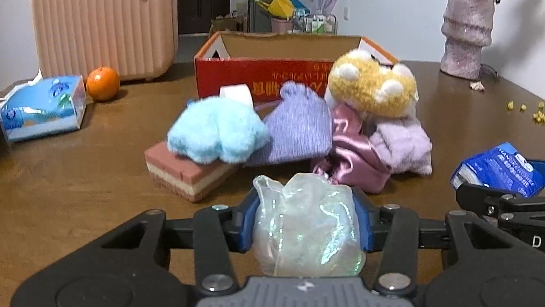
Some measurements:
Query: If a plate must go to the right of both the light blue plush and the yellow plush toy in the image, which one must it go beside, the yellow plush toy or the light blue plush?
1: the yellow plush toy
2: the light blue plush
Result: 1
Query: From the camera's view, the space between the yellow plush toy and the pink layered sponge lies on which side of the pink layered sponge, right or left?
1: left
2: right
Result: 2
Query: If this photo were mirrored side-to-side, on which side of centre would the pink suitcase near <111, 9> be: right or left?
1: left
2: right
Result: 2
